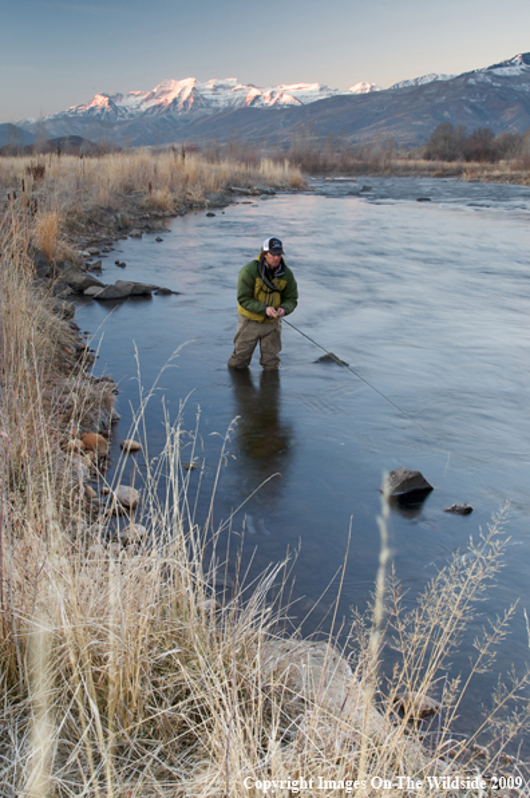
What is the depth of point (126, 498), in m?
3.830
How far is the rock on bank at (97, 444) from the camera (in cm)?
453.1
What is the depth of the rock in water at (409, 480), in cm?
422.7
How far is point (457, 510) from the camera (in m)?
4.082
